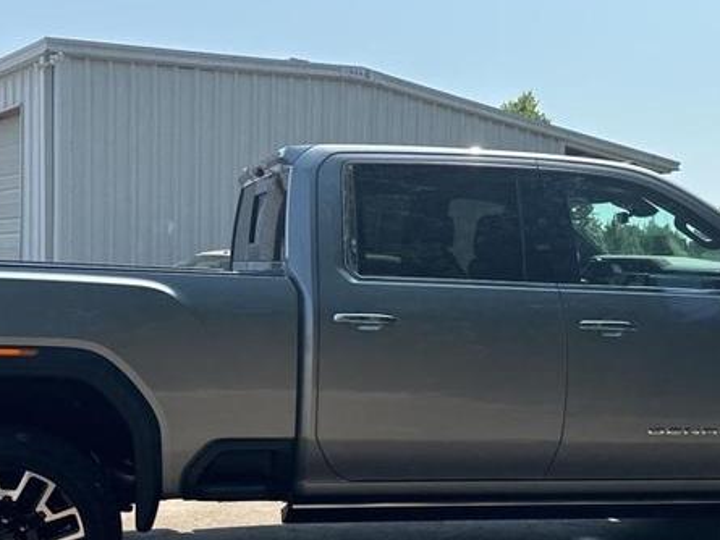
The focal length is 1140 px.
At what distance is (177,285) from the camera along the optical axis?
4452 mm

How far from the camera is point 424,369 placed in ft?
15.3

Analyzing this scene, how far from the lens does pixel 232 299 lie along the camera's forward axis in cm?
448

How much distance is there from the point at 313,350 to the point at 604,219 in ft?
4.93

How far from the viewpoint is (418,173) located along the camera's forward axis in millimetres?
4991

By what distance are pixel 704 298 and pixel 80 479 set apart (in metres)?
2.78

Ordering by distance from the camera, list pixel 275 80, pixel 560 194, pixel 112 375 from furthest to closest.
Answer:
1. pixel 275 80
2. pixel 560 194
3. pixel 112 375

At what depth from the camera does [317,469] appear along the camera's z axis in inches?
182

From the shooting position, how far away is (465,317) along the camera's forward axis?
4733 millimetres

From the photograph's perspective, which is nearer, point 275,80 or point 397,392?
point 397,392

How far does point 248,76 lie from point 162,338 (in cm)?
980

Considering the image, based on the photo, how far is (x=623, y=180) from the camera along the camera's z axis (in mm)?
5140

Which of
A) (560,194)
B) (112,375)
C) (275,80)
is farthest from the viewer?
(275,80)

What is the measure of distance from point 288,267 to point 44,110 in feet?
28.1

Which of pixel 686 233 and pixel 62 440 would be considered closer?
pixel 62 440

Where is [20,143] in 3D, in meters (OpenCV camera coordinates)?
(-4.07, -1.51, 13.75)

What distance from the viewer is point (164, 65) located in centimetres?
1315

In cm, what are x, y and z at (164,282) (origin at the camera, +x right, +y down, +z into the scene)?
(-76, 5, 445)

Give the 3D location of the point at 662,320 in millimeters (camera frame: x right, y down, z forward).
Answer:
(1306, 223, 4959)

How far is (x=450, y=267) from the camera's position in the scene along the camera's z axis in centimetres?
487

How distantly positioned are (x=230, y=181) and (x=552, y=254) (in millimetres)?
9067

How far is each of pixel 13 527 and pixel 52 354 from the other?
667mm

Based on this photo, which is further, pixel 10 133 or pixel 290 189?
pixel 10 133
